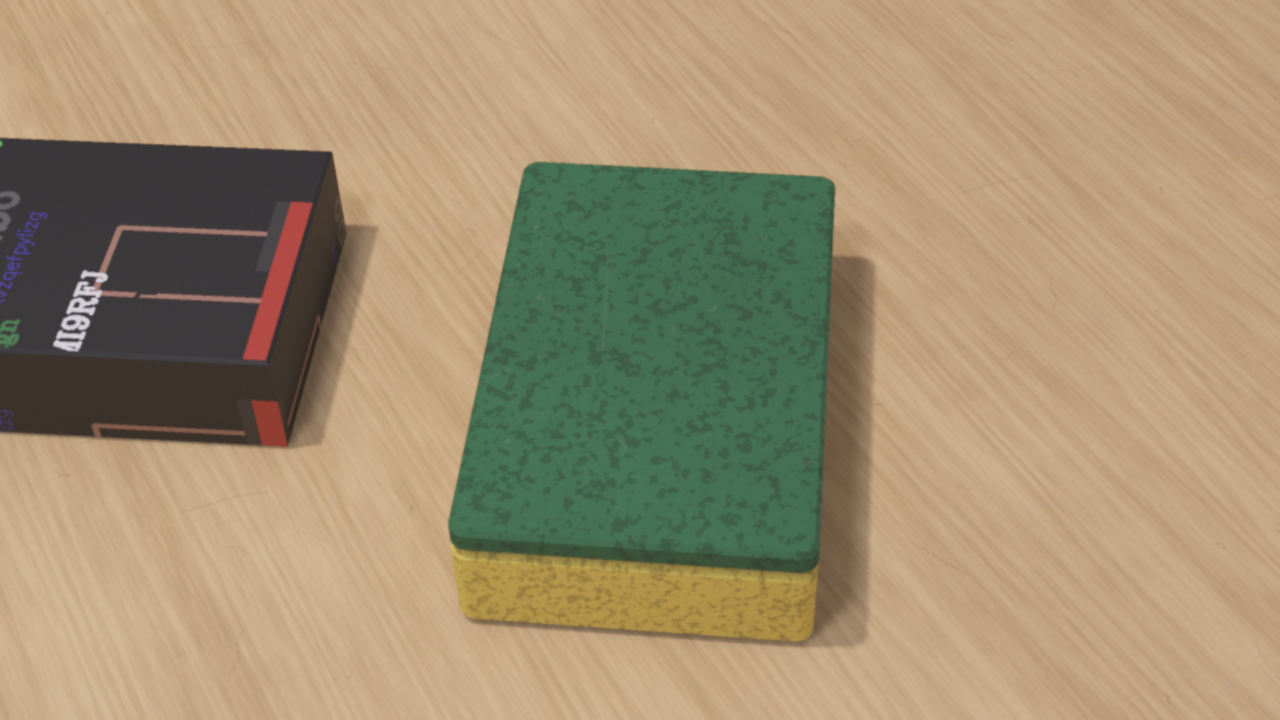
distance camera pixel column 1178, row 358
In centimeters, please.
42.7 cm

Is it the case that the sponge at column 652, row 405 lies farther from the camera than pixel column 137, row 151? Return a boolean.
False

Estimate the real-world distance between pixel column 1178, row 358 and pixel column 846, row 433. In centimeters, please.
7.8 cm

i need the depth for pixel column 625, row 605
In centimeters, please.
37.1 cm

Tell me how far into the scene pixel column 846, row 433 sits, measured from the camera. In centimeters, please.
41.3 cm

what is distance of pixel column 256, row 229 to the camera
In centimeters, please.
42.1 cm

